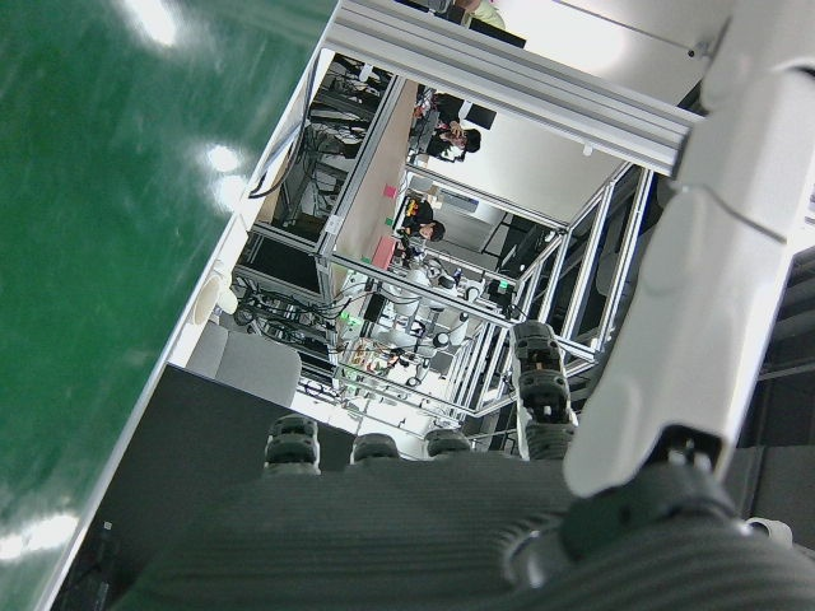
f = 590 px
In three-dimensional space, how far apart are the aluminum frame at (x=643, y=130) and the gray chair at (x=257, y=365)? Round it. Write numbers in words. One hundred forty-seven centimetres.
